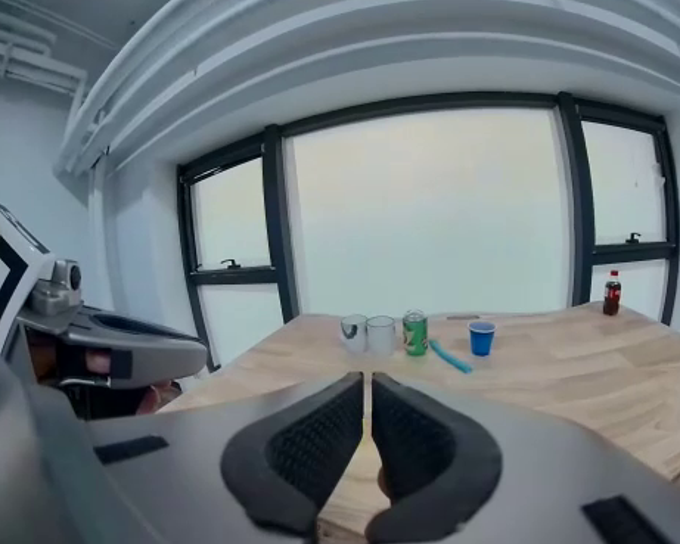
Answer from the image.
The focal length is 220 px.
**Question:** The surface at (x=440, y=294) — depth (centimetres)? Roughly is fine.
**Answer:** 110

**Question:** Straight-line distance, the surface at (x=201, y=273) to the surface at (x=204, y=350) (centimetres)? Roughly is fine.
**Answer:** 171

**Question:** How far does the surface at (x=201, y=273) lie from the point of view of this shot (centimetres)? Roughly is fine.
**Answer:** 156

**Question:** What's the camera's distance to the surface at (x=437, y=154) (centimetres)? Roughly is fine.
**Answer:** 98

**Question:** Estimate the extra distance from the camera to the surface at (x=261, y=213) compared with the surface at (x=334, y=146). Report lengths in centimetres. Roughly is fine.
**Answer:** 20

